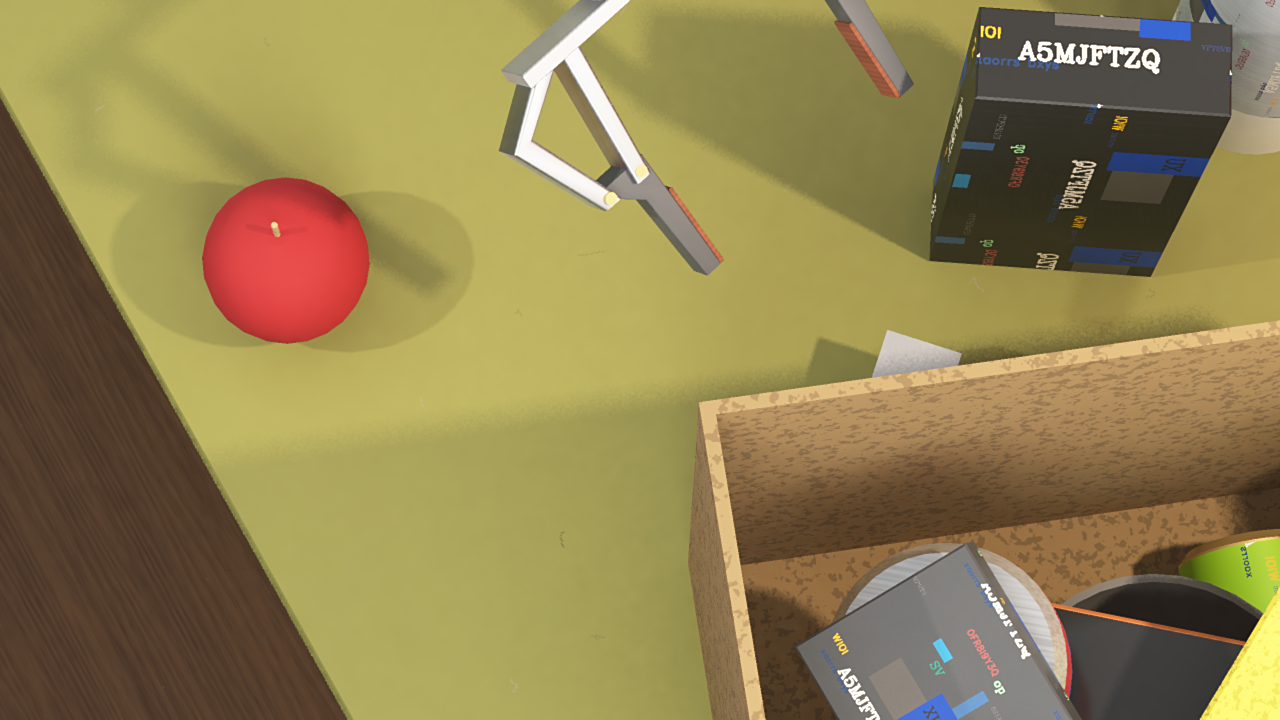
### Let me know the depth of the box located at (1077, 139).
The depth is 1071 millimeters.

### What's the camera's distance to pixel (1116, 101)?
I'd estimate 1041 millimeters.

### How far apart, point to point, are the box located at (1077, 139) and pixel (943, 58)?
Approximately 173 millimeters.

### I'd like the distance from the camera to pixel (513, 534).
Close to 1171 millimeters.

### Estimate depth: pixel (810, 694).
Looks like 1148 millimeters.

### If I'm looking through this camera, how far away is pixel (70, 231)?
Its depth is about 2000 millimeters.

